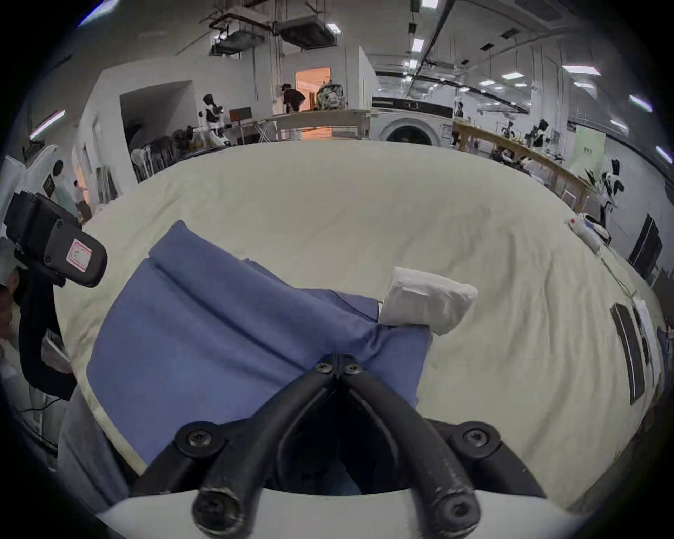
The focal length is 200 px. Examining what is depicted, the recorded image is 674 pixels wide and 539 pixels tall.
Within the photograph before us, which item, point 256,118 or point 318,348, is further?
point 256,118

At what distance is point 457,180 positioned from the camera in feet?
1.21

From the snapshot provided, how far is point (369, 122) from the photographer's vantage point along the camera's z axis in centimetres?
116.6

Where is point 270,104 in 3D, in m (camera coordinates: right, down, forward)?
(-1.931, -4.788, 4.257)

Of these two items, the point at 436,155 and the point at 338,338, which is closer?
the point at 338,338

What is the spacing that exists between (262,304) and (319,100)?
6.083ft

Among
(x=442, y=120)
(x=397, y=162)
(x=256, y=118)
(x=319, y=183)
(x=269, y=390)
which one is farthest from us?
(x=256, y=118)

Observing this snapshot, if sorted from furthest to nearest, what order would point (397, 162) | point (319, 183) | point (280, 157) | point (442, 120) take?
point (442, 120) > point (280, 157) > point (397, 162) > point (319, 183)

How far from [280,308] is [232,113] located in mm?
5976

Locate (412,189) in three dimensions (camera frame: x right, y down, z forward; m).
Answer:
(0.130, -0.138, 0.310)

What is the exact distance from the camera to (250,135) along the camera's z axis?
4319mm

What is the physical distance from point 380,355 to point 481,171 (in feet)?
2.21

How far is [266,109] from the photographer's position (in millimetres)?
4371

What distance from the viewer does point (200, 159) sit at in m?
0.71

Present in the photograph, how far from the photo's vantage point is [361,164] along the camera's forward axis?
1.396 ft

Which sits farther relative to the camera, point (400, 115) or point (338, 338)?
point (400, 115)

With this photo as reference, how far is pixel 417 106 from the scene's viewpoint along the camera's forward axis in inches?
38.44

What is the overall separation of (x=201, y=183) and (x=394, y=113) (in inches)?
51.17

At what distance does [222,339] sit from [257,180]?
361mm

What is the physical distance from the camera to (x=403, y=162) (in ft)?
1.49

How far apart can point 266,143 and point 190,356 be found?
1101 mm

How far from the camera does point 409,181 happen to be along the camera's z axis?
1.112ft

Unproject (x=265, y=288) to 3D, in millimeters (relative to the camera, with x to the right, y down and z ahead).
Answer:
(-42, 11, 113)
